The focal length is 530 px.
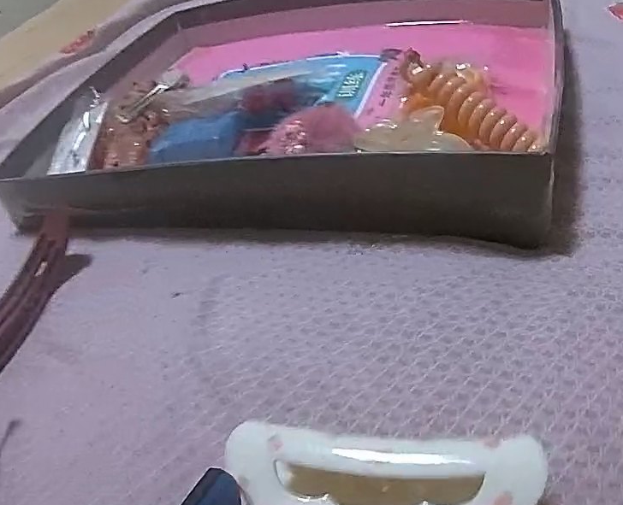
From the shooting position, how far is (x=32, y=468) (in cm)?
15.8

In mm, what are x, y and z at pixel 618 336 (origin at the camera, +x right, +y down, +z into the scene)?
(90, 23, 134)

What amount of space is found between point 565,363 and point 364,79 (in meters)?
0.212

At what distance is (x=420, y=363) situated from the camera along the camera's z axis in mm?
148

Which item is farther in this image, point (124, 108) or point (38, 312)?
point (124, 108)

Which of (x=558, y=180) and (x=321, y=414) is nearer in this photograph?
(x=321, y=414)

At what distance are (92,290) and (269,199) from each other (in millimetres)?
89

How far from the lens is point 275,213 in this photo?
209mm

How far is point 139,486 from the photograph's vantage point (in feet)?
0.470

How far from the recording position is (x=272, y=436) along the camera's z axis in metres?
0.122

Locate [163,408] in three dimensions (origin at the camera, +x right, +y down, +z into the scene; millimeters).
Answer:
(-50, 48, 162)

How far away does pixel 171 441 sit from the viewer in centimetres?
15.2

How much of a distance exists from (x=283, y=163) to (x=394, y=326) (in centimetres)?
7.2

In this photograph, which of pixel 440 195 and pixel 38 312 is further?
pixel 38 312

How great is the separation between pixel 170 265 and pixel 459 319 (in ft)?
0.397

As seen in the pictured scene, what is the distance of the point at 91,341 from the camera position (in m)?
0.195

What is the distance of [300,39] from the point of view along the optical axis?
0.377 metres
